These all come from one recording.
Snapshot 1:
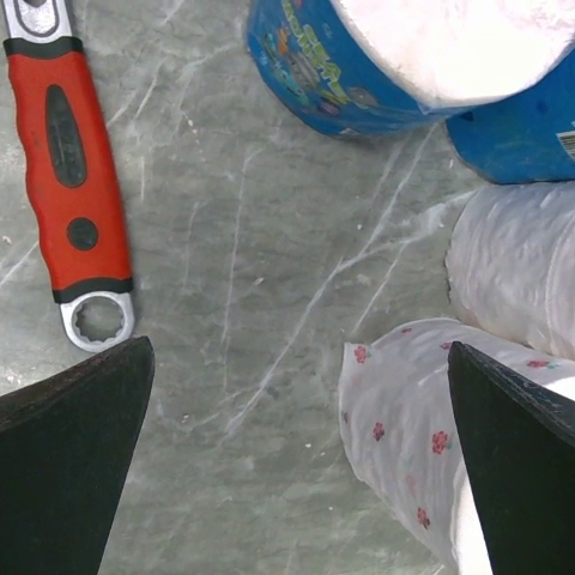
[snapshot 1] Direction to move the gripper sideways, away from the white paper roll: left.
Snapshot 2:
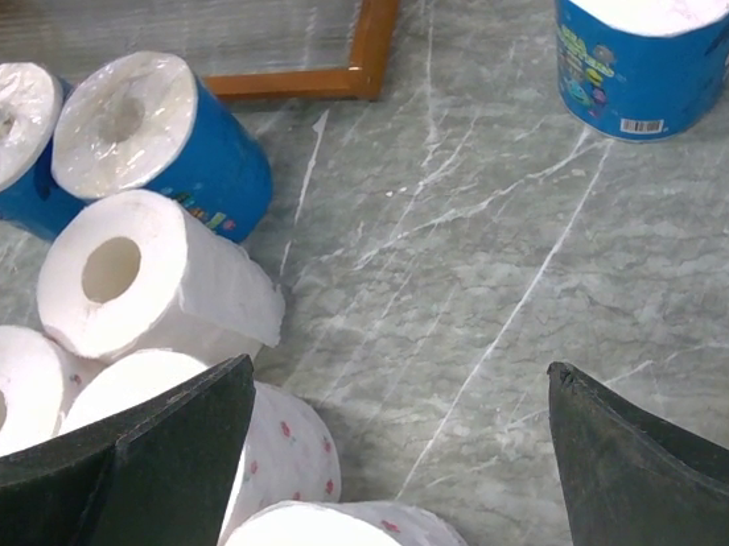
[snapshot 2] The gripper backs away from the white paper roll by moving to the right.
